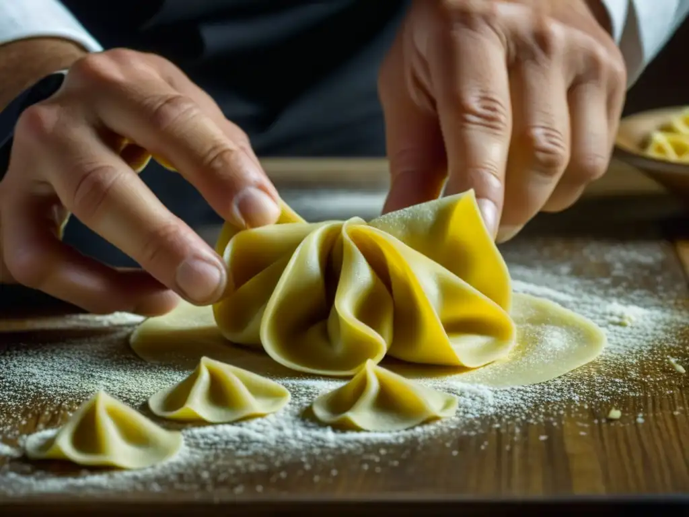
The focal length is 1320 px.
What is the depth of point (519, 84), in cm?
50.3
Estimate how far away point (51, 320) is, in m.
0.511
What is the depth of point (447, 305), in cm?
45.7
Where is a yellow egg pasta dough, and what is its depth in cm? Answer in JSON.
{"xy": [375, 305], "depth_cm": 45.8}
